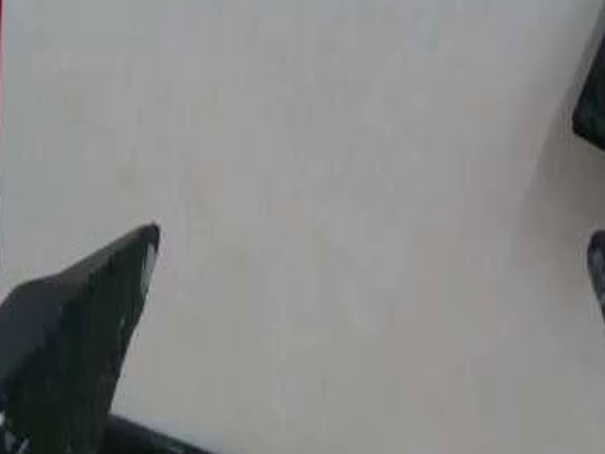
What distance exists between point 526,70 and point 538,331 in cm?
17.3

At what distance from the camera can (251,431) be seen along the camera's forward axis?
1.748 feet

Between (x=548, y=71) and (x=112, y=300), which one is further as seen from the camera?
(x=548, y=71)

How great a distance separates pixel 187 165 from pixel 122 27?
8.9 cm

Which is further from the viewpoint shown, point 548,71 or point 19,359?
point 548,71

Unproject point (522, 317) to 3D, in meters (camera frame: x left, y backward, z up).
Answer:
(-0.188, -0.453, -0.058)

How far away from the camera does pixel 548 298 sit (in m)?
0.44

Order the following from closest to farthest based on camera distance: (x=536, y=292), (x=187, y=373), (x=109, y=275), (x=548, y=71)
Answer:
1. (x=109, y=275)
2. (x=548, y=71)
3. (x=536, y=292)
4. (x=187, y=373)

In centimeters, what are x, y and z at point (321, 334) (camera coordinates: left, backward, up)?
(-1.8, -48.2, -7.2)

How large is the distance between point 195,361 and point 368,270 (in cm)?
17.6

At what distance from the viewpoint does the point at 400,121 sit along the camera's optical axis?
406 mm

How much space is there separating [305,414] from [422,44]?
278 millimetres

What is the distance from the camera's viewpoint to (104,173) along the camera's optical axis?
45.0 cm

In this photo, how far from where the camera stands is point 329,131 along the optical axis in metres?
0.41

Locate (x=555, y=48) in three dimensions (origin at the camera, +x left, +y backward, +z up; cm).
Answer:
(-17.6, -37.3, 9.3)

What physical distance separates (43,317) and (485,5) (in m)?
0.35

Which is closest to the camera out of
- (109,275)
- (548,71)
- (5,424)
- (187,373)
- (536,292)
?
(5,424)

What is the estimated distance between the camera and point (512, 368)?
0.47 meters

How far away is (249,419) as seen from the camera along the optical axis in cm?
52.7

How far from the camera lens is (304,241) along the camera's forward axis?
45.2 centimetres

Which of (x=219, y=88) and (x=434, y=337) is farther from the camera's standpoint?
(x=434, y=337)

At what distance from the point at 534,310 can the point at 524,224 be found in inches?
2.51

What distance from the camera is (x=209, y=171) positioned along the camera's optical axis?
17.27 inches
